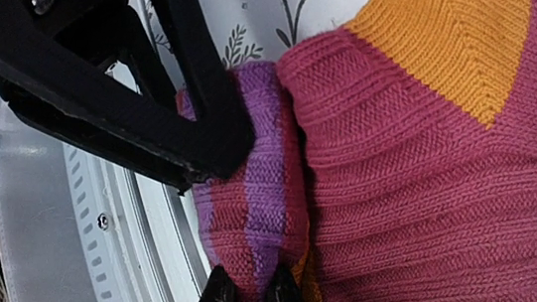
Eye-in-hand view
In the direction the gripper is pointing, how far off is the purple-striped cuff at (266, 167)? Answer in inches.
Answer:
The forward distance from the fingertips along the tool axis to the purple-striped cuff at (266, 167) is 0.4 in.
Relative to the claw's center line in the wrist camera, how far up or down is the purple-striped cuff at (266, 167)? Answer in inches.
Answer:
From the hand camera's perspective, the purple-striped cuff at (266, 167) is offset from the gripper centerline by 1.4 in up.
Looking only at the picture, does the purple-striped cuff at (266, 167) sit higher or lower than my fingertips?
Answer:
The purple-striped cuff at (266, 167) is higher in the picture.
